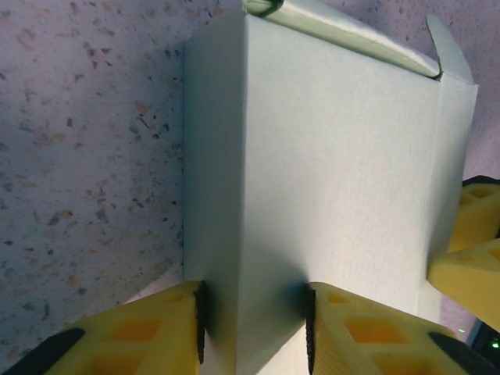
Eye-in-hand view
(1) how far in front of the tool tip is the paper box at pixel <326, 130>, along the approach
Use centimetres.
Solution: Close to 1.9 centimetres.
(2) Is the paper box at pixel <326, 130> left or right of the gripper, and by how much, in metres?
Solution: Around 0.021 metres right.
